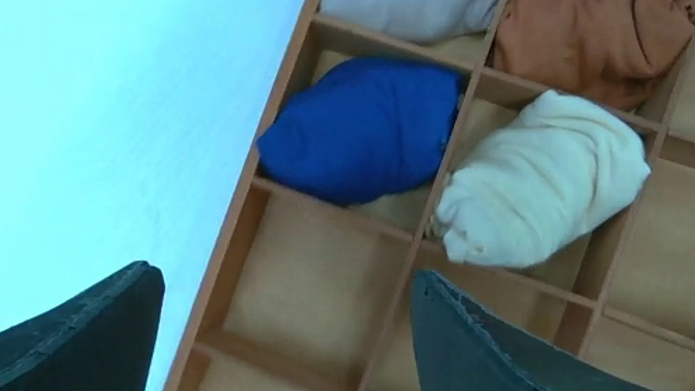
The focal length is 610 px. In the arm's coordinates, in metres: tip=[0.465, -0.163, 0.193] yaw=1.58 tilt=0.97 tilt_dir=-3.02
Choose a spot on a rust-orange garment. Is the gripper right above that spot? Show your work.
Rust-orange garment: at (593, 34)
Where the gripper would land: (348, 266)
Gap right in the image ≈ 0.115 m
Gap up in the image ≈ 0.108 m
Image right, in the arm's axes = (cos(yaw), sin(yaw)) = (cos(1.58), sin(1.58)) = (-0.009, 1.000)
Image up, in the arm's axes = (-sin(yaw), cos(yaw)) = (-1.000, -0.009)
Move = gap right × image right + gap up × image up = 0.115 × (-0.009, 1.000) + 0.108 × (-1.000, -0.009) = (-0.109, 0.114) m
Target = tip + move = (0.465, -0.163) + (-0.109, 0.114) = (0.356, -0.049) m
Distance to move = √((-0.109)² + 0.114²) = 0.158 m
Lined up (within 0.02 m)? 0.158 ≥ 0.02, so no
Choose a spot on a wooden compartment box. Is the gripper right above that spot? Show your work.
Wooden compartment box: at (692, 295)
Where the gripper would land: (348, 266)
Gap right in the image ≈ 0.172 m
Gap up in the image ≈ -0.013 m
Image right, in the arm's axes = (cos(yaw), sin(yaw)) = (cos(1.58), sin(1.58)) = (-0.009, 1.000)
Image up, in the arm's axes = (-sin(yaw), cos(yaw)) = (-1.000, -0.009)
Move = gap right × image right + gap up × image up = 0.172 × (-0.009, 1.000) + (-0.013) × (-1.000, -0.009) = (0.011, 0.172) m
Target = tip + move = (0.465, -0.163) + (0.011, 0.172) = (0.476, 0.009) m
Distance to move = √(0.011² + 0.172²) = 0.172 m
Lined up (within 0.02 m)? 0.172 ≥ 0.02, so no
